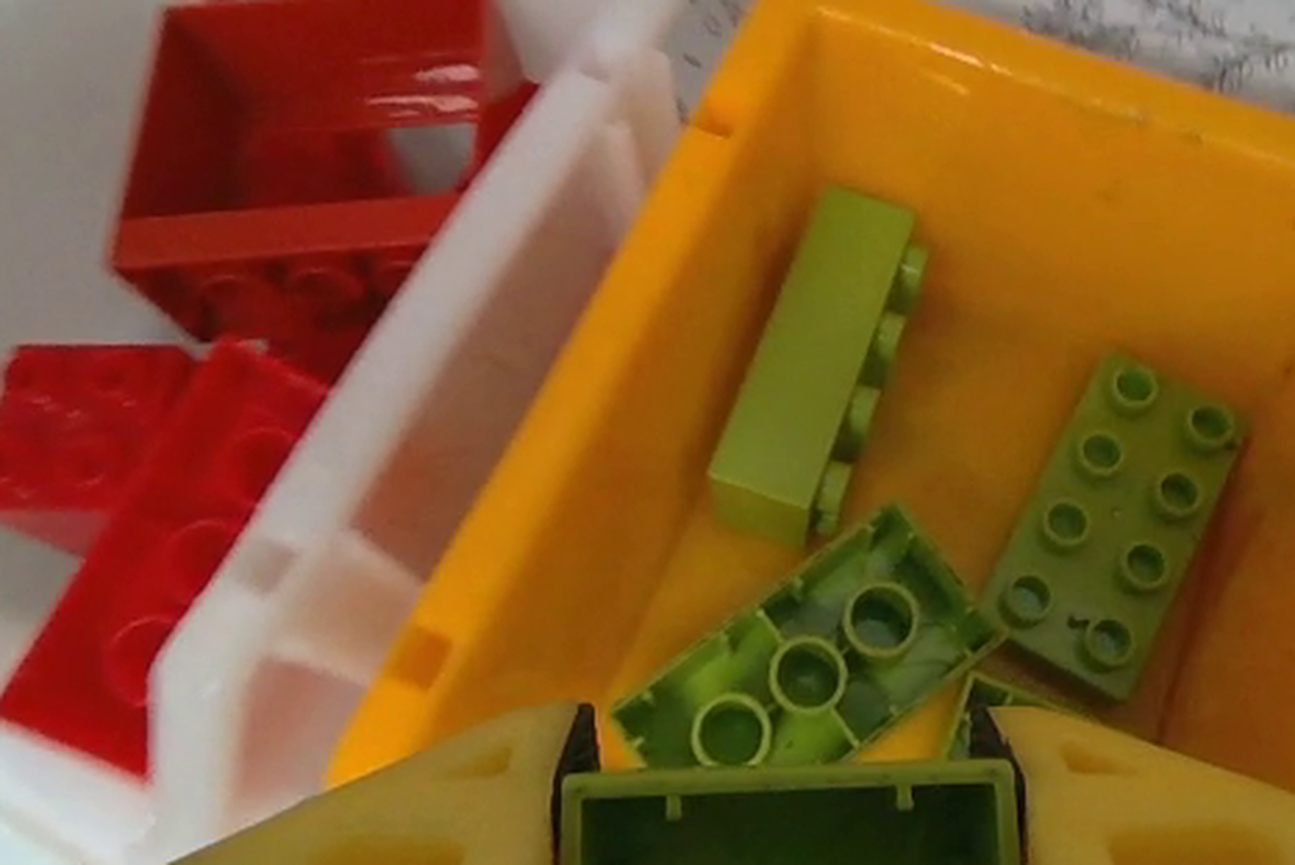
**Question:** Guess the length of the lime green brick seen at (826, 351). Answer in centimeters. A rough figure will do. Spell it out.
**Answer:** seven centimetres

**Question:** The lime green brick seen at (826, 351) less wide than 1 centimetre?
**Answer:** no

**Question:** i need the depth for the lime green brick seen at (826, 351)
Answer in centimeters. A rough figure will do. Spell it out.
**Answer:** twenty centimetres

